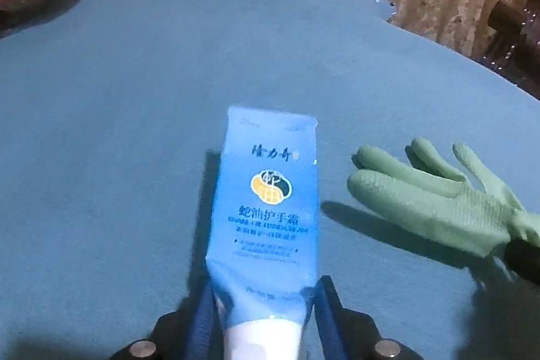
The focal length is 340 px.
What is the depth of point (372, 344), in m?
0.082
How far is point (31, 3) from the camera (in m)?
0.313
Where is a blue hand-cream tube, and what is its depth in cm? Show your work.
Position in the image: (262, 236)
Edges: (207, 250), (316, 252)
Apparent size = √((316 − 207)² + (252 − 250)²) = 109 px
True size ≈ 4.3 cm
Distance from the camera = focal length × true size / apparent size = 340 × 4.3 / 109 = 13.4 cm
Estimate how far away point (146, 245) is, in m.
0.153
